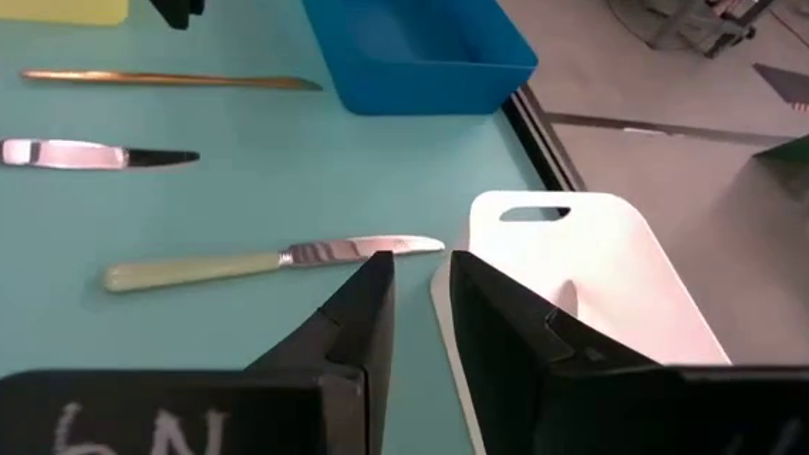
Side of the gripper the pale yellow handle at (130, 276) is on (as seen in the image): left
For the pale yellow handle to get to the blade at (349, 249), it must be dragged across the image to the right.
